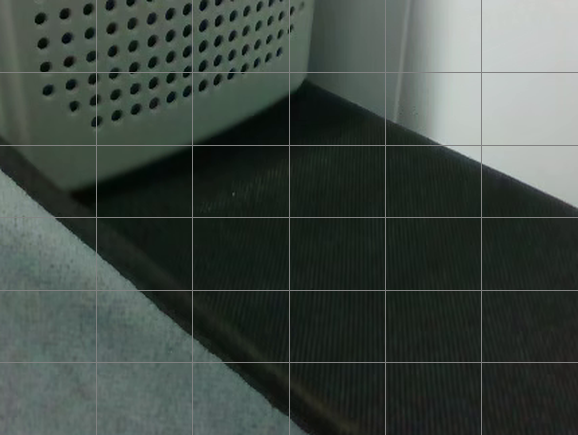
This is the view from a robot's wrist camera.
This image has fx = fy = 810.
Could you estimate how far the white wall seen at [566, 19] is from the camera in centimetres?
Approx. 42.8 cm.
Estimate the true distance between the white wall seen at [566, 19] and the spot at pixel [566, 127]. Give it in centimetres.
Approx. 6.0 cm.
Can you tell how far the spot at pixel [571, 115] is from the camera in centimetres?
Approx. 44.5 cm.
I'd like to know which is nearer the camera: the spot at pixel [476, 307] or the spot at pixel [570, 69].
The spot at pixel [476, 307].
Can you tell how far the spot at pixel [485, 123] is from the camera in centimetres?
Approx. 48.7 cm.
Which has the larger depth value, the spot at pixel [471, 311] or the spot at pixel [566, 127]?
The spot at pixel [566, 127].
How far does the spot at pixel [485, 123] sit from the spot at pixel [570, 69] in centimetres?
Approx. 6.5 cm.
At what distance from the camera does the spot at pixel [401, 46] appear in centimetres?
Approx. 50.9 cm.
